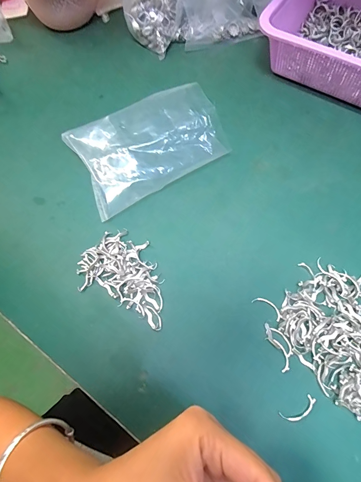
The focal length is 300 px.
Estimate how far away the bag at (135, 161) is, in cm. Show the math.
Edges: (89, 173), (216, 112)
Physical span ~ 18.9 cm
Span in pixels = sqrt((216 - 89)**2 + (173 - 112)**2) = 141 px
Distance = focal length * physical span / span in pixels = 300 * 18.9 / 141 = 40.2 cm
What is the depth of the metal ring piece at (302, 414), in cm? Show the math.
Edges: (284, 420), (316, 399)
Physical span ~ 3.6 cm
Span in pixels = sqrt((316 - 284)**2 + (420 - 399)**2) = 38 px
Distance = focal length * physical span / span in pixels = 300 * 3.6 / 38 = 28.4 cm
